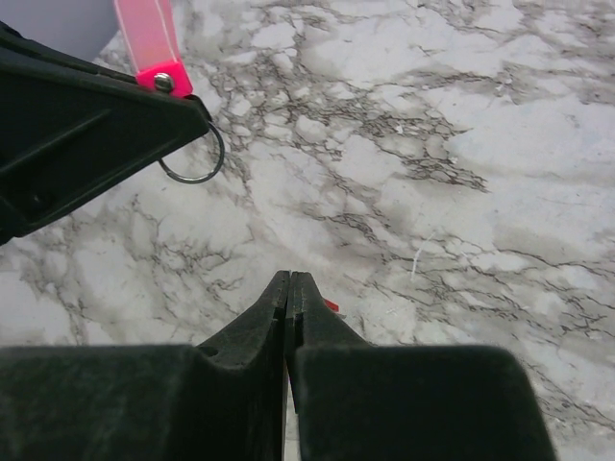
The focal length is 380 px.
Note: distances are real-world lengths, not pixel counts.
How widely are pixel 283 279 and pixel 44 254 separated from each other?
1.316 feet

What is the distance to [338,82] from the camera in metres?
0.367

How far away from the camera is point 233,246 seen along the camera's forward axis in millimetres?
337

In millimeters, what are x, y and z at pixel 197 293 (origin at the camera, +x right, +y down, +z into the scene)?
(-98, 54, 331)

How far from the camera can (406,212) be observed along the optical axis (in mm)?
295

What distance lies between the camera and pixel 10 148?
139mm

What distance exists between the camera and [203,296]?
32.8 centimetres

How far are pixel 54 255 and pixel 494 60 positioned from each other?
47.8 centimetres

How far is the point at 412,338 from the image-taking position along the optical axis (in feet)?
0.854

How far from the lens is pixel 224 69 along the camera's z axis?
1.413 feet

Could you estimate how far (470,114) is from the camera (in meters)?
0.309

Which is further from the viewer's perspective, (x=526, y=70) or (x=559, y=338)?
(x=526, y=70)

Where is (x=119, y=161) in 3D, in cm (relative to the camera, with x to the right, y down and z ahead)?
(-7.6, -2.8, 15.1)

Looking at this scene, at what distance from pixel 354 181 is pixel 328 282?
0.089 meters

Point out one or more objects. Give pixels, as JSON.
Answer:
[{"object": "thin metal ring", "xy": [190, 181]}, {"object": "key", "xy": [329, 305]}]

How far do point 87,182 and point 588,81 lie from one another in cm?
34.6

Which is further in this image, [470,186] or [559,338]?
[470,186]

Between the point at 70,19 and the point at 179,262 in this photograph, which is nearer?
the point at 179,262
